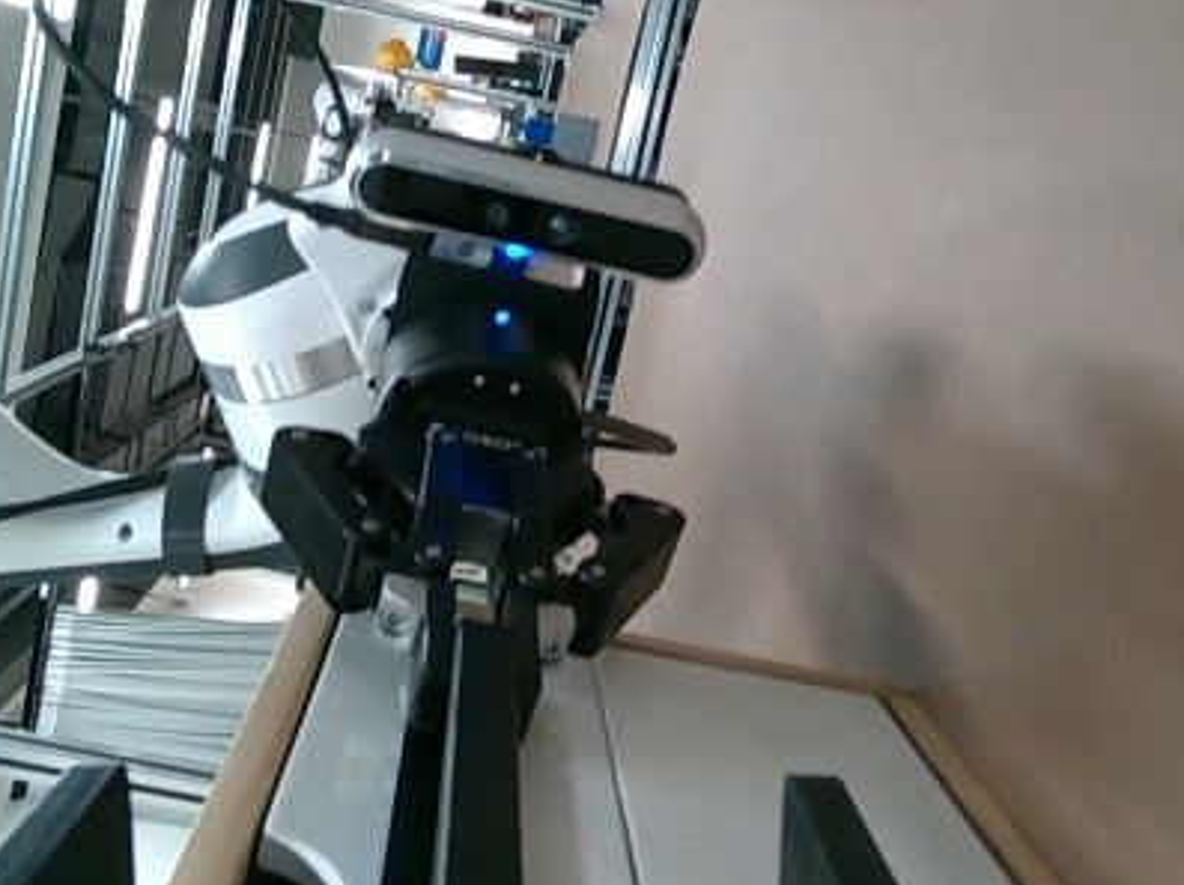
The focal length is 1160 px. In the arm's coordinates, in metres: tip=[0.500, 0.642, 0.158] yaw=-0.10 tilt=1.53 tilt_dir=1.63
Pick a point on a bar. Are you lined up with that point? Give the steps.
Bar: at (475, 856)
Where the gripper would land, going straight down: right of the picture
Gap right in the picture ≈ -0.019 m
Gap up in the picture ≈ 0.013 m
Picture right, in the arm's axes = (cos(yaw), sin(yaw)) = (cos(-0.10), sin(-0.10)) = (0.995, -0.100)
Picture up, in the arm's axes = (-sin(yaw), cos(yaw)) = (0.100, 0.995)
Move = gap right * picture right + gap up * picture up = -0.019 * (0.995, -0.100) + 0.013 * (0.100, 0.995) = (-0.018, 0.015) m
Target = tip + move = (0.500, 0.642) + (-0.018, 0.015) = (0.482, 0.657) m
Length of the move = sqrt((-0.018)^2 + 0.015^2) = 0.023 m
Lined up (within 0.02 m)? 0.023 >= 0.02, so no
